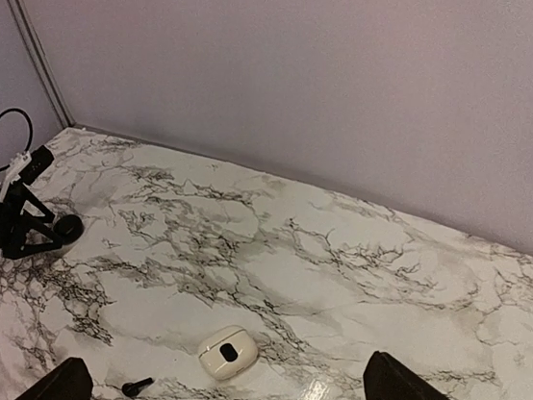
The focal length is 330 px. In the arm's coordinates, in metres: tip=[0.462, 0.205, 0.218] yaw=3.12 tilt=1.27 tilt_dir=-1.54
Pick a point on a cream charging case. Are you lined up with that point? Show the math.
Cream charging case: pixel (228, 353)
Spot straight below the gripper: below the picture
Error right in the picture ≈ -0.028 m
Error up in the picture ≈ 0.084 m
Picture right, in the arm's axes = (cos(yaw), sin(yaw)) = (cos(3.12), sin(3.12)) = (-1.000, 0.022)
Picture up, in the arm's axes = (-sin(yaw), cos(yaw)) = (-0.022, -1.000)
Move = error right * picture right + error up * picture up = -0.028 * (-1.000, 0.022) + 0.084 * (-0.022, -1.000) = (0.026, -0.085) m
New position = tip + move = (0.462, 0.205) + (0.026, -0.085) = (0.488, 0.120) m
Distance to move = sqrt(0.026^2 + (-0.085)^2) = 0.089 m
Lined up (within 0.02 m)? 0.089 >= 0.02, so no
